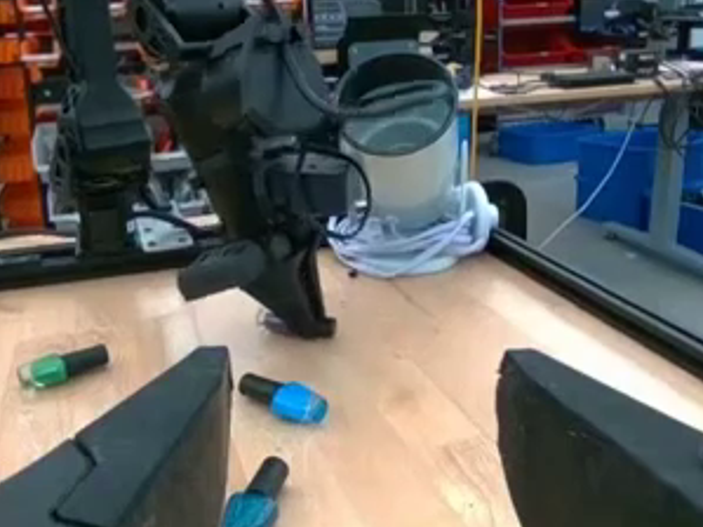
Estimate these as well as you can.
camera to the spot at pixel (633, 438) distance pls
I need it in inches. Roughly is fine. 3
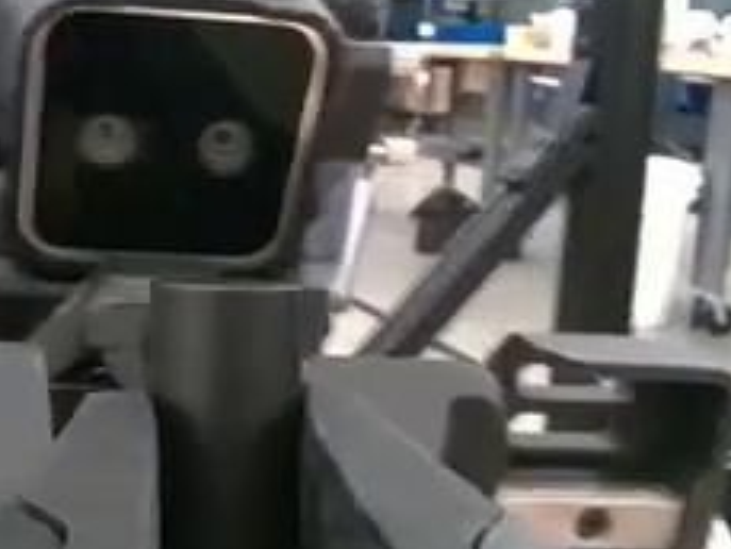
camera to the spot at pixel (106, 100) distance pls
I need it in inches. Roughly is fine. 6
